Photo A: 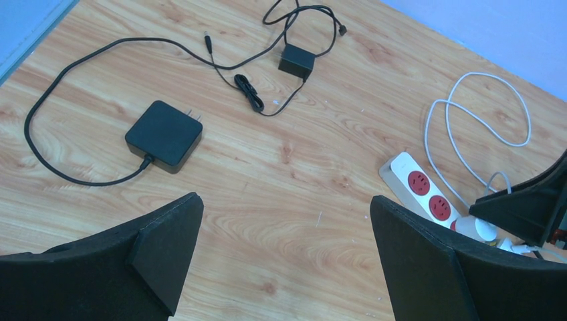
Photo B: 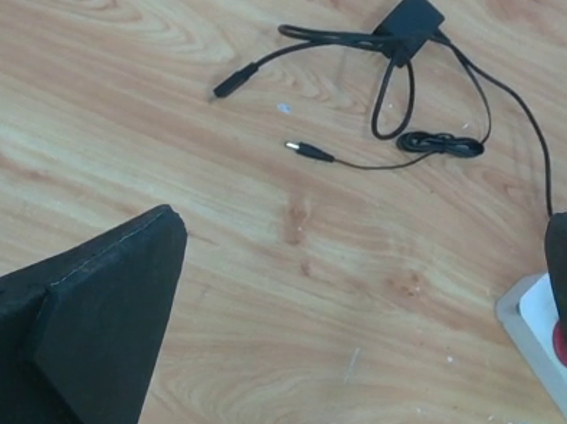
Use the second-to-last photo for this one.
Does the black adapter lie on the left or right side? left
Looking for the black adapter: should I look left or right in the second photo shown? right
